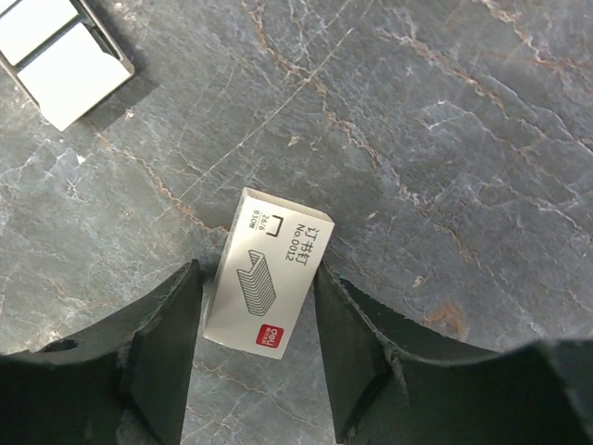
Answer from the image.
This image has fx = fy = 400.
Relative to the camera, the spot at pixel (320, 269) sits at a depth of 0.137 m.
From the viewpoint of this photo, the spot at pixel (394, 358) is 0.064 m away.
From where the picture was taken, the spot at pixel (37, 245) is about 0.143 m away.
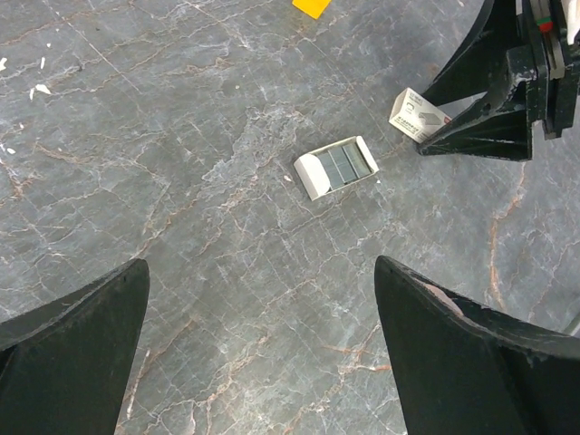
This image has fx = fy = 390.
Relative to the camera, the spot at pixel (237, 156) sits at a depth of 0.260 m.
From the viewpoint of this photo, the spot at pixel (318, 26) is 0.331 m away.
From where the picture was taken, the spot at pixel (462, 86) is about 0.327 m away.
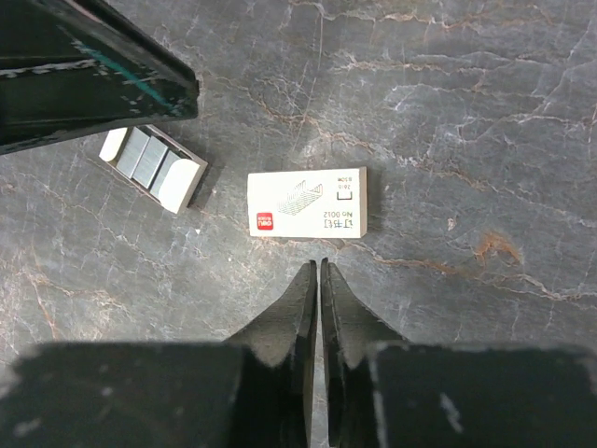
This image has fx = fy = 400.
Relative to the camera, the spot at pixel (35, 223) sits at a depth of 0.275 m.
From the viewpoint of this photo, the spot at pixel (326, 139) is 0.195 m away.
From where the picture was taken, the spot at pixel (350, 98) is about 0.189 m away.
